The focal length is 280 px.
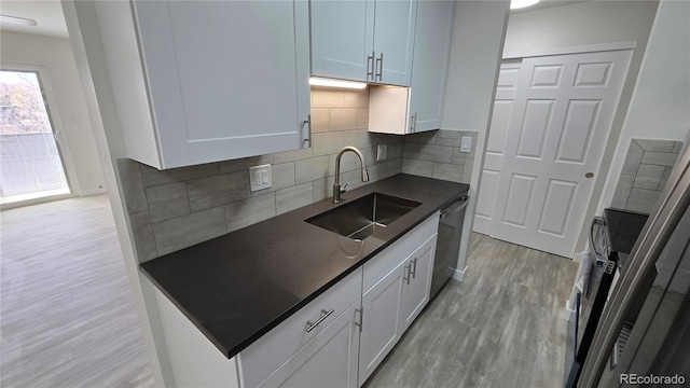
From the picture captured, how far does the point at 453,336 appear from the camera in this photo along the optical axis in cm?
196

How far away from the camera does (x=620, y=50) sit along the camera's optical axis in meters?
2.39

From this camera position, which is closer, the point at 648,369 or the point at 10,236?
the point at 648,369

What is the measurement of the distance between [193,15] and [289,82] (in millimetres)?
369

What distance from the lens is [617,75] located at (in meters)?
2.44

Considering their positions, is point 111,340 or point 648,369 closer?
point 648,369

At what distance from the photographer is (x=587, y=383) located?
71 cm

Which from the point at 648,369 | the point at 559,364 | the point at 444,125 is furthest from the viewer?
the point at 444,125

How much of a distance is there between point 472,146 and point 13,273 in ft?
14.2

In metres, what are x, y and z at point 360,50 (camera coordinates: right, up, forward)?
(0.07, 0.69, 1.35)

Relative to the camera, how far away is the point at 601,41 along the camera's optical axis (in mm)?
2453

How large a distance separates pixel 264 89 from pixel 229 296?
727 mm

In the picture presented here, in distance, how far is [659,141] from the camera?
1655 millimetres

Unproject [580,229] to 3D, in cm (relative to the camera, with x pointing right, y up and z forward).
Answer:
(239, -36, 286)

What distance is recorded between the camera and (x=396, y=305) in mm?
1639

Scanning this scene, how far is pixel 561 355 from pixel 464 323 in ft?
1.92

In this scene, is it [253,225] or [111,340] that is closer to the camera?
[253,225]

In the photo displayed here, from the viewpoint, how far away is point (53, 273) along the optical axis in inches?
105

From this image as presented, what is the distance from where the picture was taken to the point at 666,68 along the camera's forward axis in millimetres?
1562

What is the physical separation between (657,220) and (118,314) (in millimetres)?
2994

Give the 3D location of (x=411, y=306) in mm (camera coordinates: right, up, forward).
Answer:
(437, -743, 1856)

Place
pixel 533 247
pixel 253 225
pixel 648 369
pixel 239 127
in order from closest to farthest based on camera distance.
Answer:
pixel 648 369
pixel 239 127
pixel 253 225
pixel 533 247

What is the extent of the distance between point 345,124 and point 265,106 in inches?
36.2
